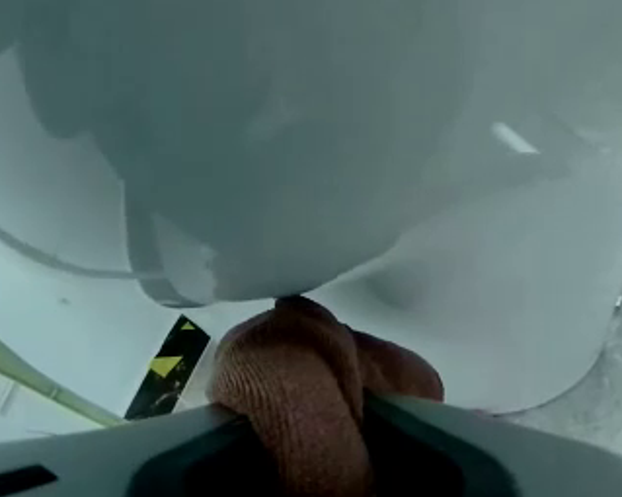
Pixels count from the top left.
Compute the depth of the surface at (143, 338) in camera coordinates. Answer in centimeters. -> ~58.1 cm
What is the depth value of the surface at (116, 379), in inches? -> ~20.7 in
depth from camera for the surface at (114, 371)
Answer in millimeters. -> ~527 mm
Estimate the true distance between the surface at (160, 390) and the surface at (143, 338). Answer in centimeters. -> ~12.2 cm
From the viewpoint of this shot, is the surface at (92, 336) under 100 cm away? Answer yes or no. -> yes
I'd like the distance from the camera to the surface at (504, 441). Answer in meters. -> ~0.058 m
